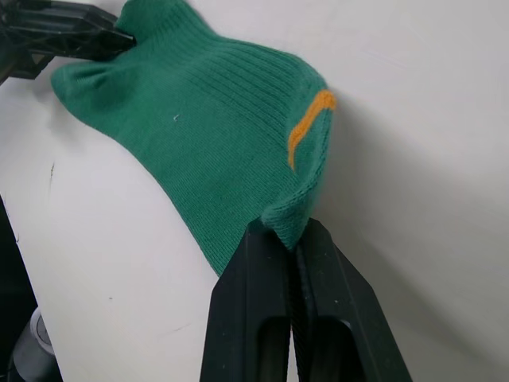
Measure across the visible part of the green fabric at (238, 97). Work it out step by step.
Physical size: about 8.1 cm
Edges: (153, 176), (287, 53)
Size in pixels = sqrt((287 - 153)^2 + (176 - 53)^2) = 182 px
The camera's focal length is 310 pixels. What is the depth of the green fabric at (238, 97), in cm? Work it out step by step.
Depth = focal length * physical size / size in pixels = 310 * 8.1 / 182 = 13.8 cm
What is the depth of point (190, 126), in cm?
14.2
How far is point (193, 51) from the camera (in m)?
0.157
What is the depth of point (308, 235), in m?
0.072
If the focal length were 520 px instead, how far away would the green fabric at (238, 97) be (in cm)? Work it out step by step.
Depth = focal length * physical size / size in pixels = 520 * 8.1 / 182 = 23.1 cm
